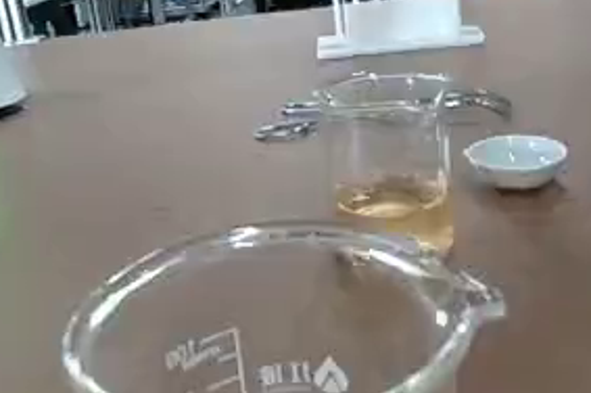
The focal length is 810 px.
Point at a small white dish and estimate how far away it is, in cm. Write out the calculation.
Pixel: (512, 159)
Endpoints: (468, 163), (564, 163)
Span in the image = 564 - 468 = 96 px
Physical span ~ 6.3 cm
Distance = focal length * physical span / span in the image = 810 * 6.3 / 96 = 53.2 cm
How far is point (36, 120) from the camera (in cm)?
90.0
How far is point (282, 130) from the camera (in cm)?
74.9
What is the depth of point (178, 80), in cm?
102.4
